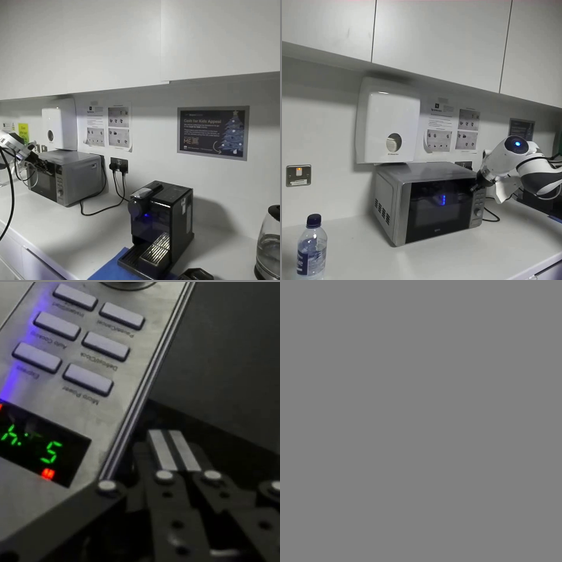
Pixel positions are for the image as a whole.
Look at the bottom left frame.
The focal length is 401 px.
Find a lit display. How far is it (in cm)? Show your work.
Pixel: (23, 438)
Edges: (10, 462), (32, 414)
Span in the image = sqrt((32 - 10)^2 + (462 - 414)^2) = 53 px
Real span ≈ 2.4 cm
Distance = focal length * real span / span in the image = 401 * 2.4 / 53 = 18.2 cm
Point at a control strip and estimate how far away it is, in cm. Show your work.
Pixel: (53, 394)
Edges: (6, 319), (138, 414)
Span in the image = sqrt((138 - 6)^2 + (414 - 319)^2) = 163 px
Real span ≈ 8.2 cm
Distance = focal length * real span / span in the image = 401 * 8.2 / 163 = 20.2 cm
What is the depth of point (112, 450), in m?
0.176
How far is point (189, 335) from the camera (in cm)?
21.5
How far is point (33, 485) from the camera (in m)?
0.166
